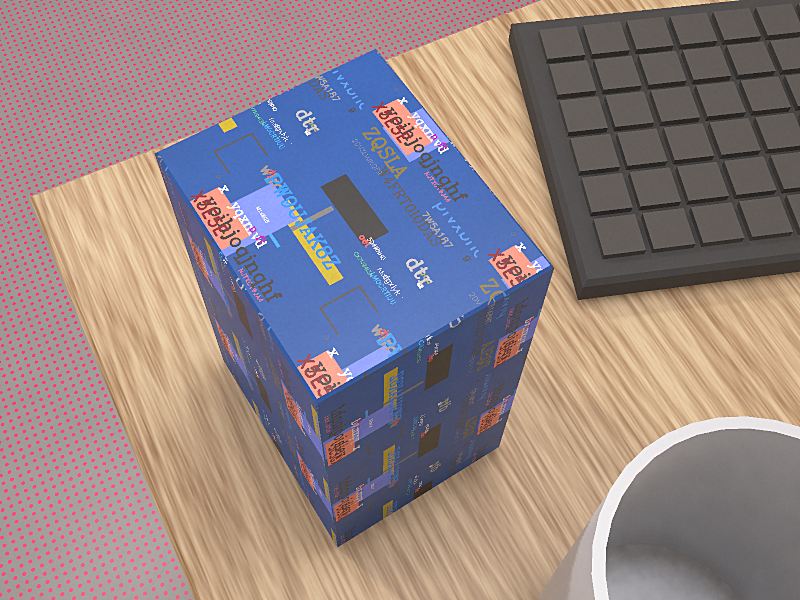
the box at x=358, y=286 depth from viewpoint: 0.233 m
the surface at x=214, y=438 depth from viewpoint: 0.348 m
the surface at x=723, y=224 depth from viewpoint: 0.374 m
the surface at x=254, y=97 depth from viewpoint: 1.392 m
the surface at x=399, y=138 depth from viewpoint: 0.253 m
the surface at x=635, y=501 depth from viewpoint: 0.276 m
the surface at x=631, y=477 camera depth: 0.229 m
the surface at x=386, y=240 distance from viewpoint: 0.239 m
